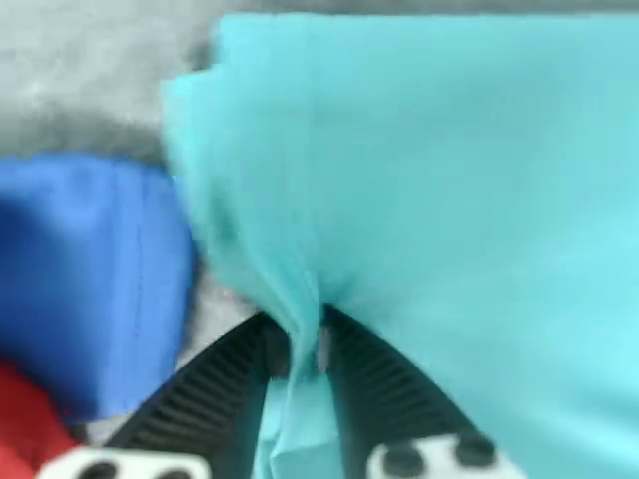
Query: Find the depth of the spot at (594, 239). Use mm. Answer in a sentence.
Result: The depth of the spot at (594, 239) is 117 millimetres.
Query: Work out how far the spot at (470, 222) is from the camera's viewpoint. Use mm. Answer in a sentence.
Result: From where the picture was taken, the spot at (470, 222) is about 116 millimetres away.
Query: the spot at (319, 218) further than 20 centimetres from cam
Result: no
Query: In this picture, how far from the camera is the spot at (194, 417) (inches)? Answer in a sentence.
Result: The estimated depth of the spot at (194, 417) from the camera is 3.5 inches.
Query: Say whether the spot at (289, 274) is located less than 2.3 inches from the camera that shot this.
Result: no
